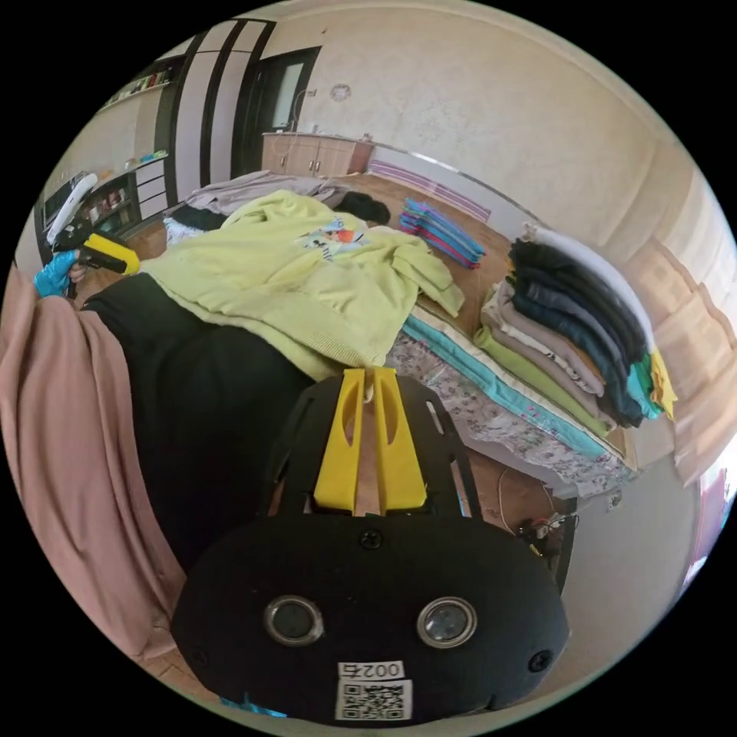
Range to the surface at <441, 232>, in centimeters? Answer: 84.4cm
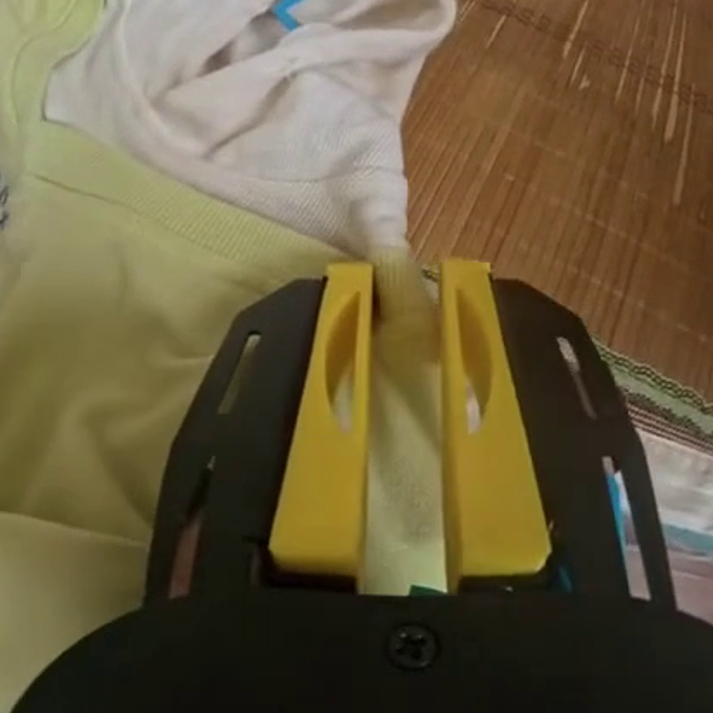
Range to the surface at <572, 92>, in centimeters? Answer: 27.3cm
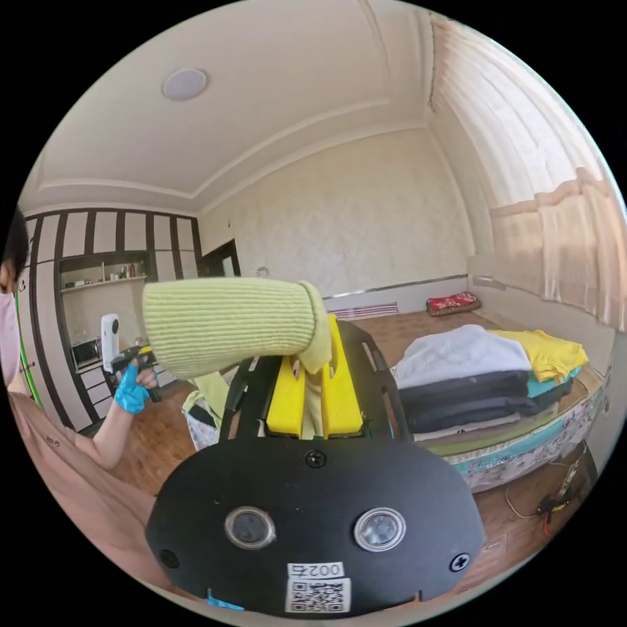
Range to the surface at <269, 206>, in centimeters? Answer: 316.0cm
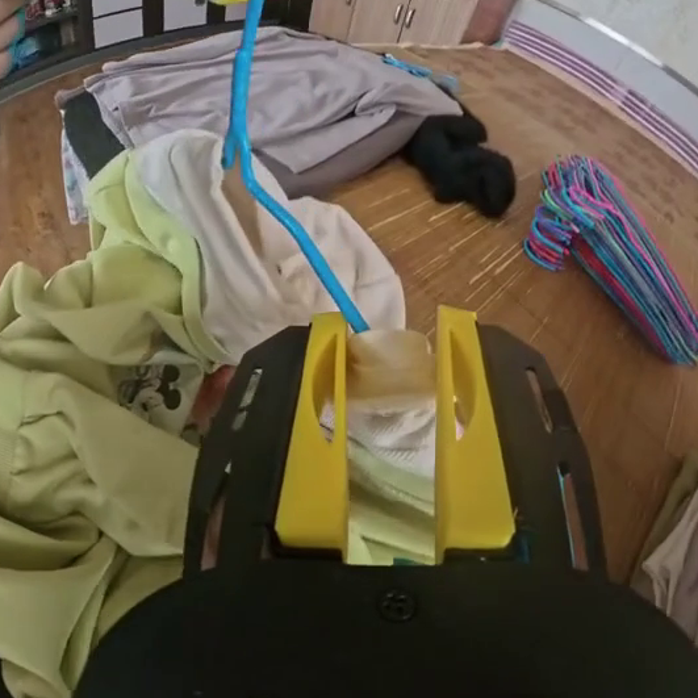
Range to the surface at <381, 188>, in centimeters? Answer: 64.5cm
